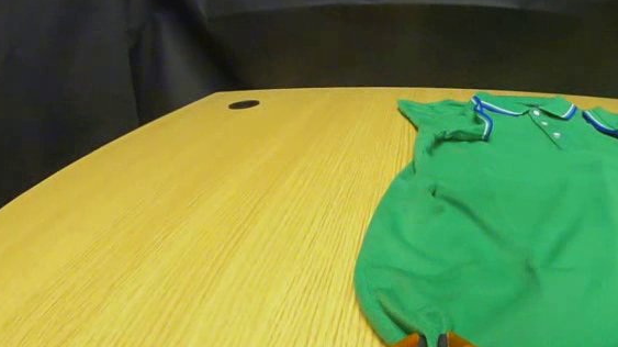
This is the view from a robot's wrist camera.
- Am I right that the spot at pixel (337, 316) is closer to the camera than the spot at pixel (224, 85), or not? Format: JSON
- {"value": true}
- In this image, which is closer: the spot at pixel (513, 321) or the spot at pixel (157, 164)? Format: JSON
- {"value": "spot at pixel (513, 321)"}
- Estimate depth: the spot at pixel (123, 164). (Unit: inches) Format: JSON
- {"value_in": 15.8}
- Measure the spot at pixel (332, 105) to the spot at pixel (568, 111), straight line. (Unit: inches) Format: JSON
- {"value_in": 13.6}
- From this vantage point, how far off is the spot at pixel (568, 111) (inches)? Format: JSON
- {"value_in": 14.8}
